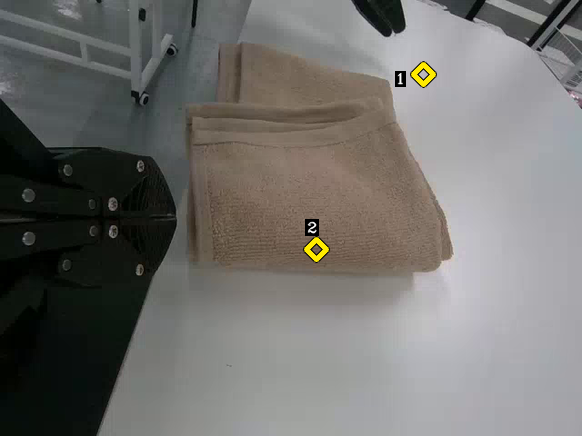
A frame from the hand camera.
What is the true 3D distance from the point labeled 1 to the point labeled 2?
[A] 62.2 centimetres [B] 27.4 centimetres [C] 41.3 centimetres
C
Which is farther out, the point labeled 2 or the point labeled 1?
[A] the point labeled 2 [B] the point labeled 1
B
